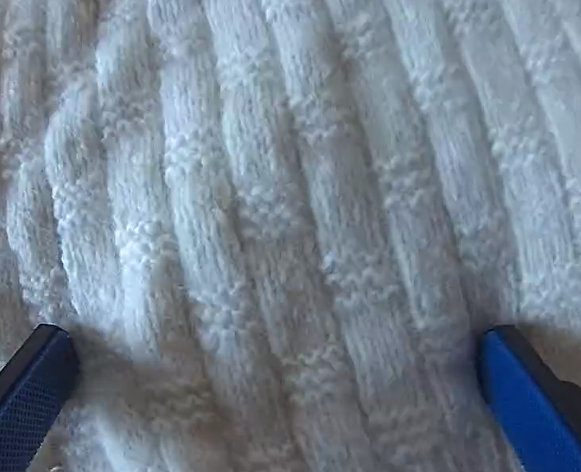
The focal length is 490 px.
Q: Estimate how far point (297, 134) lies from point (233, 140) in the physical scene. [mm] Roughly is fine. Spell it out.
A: fifteen millimetres
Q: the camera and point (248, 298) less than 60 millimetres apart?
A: nope
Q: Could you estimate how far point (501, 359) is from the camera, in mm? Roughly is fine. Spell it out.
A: ninety-seven millimetres
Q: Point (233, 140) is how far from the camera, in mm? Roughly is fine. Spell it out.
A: one hundred sixteen millimetres
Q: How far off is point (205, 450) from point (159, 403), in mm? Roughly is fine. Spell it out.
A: fifteen millimetres
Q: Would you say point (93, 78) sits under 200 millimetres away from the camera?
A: yep
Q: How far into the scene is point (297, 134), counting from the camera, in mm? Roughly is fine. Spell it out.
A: one hundred fifteen millimetres
